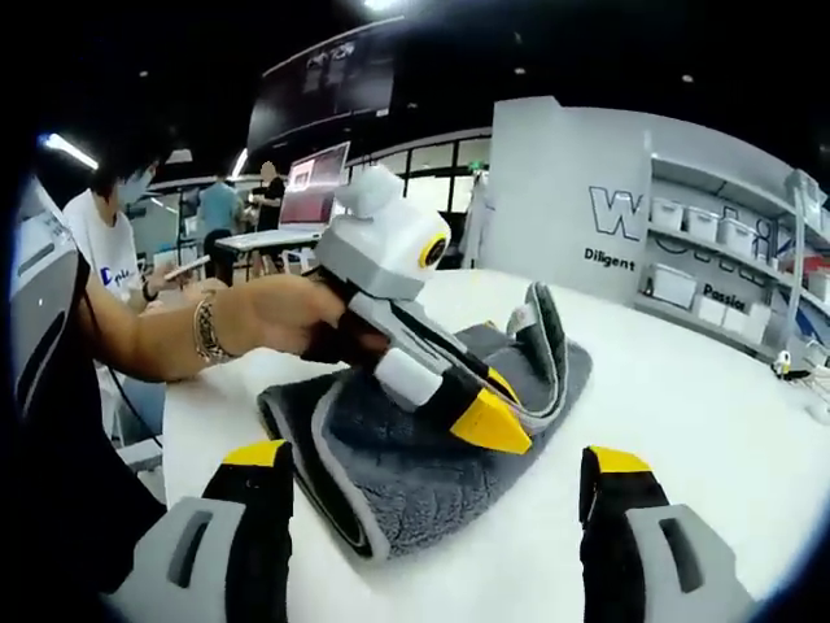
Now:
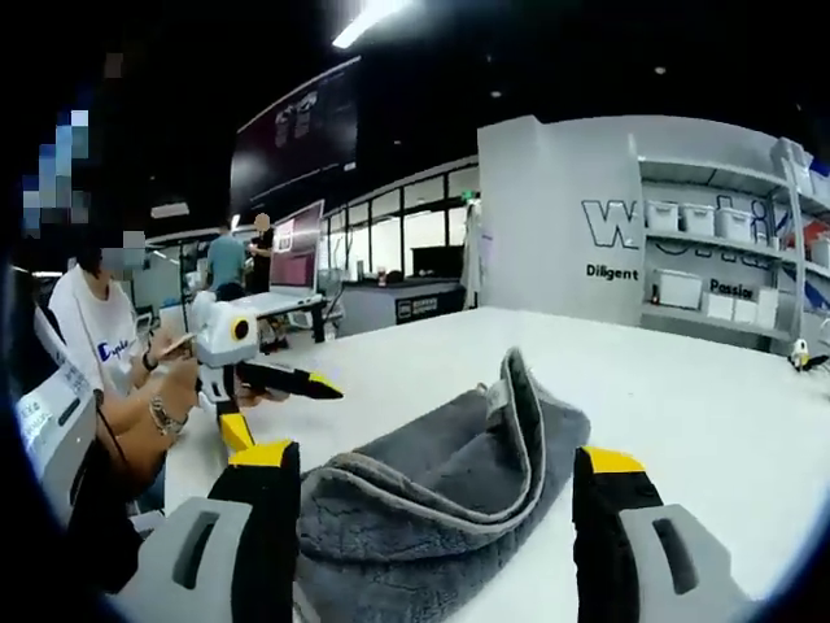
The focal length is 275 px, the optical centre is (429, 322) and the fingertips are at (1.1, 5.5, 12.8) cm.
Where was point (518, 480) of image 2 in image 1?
[545, 389]
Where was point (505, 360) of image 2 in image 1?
[531, 287]
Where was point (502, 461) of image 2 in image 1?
[528, 371]
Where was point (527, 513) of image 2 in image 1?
[552, 418]
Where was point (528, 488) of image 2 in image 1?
[556, 396]
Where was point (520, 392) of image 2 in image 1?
[545, 316]
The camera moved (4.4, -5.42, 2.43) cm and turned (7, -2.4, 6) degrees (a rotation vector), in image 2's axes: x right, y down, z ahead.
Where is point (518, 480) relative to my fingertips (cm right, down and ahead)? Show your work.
Same point in image 1: (545, 389)
Lens distortion: too large to triangulate
Depth ~ 18.0 cm
Right of the camera ~ 6.9 cm
Down from the camera ~ 12.3 cm
Offset = (right, down, depth) - fingertips = (6.9, 12.3, 18.0) - (1.1, 5.5, 12.8) = (5.8, 6.8, 5.2) cm
Would the fingertips close on that exact spot? no
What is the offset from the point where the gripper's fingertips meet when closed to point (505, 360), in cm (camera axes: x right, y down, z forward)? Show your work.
Same point in image 1: (531, 287)
Lens distortion: too large to triangulate
Depth ~ 27.5 cm
Right of the camera ~ 7.8 cm
Down from the camera ~ 3.9 cm
Offset = (right, down, depth) - fingertips = (7.8, 3.9, 27.5) - (1.1, 5.5, 12.8) = (6.7, -1.6, 14.7) cm
Would the fingertips close on that exact spot? no
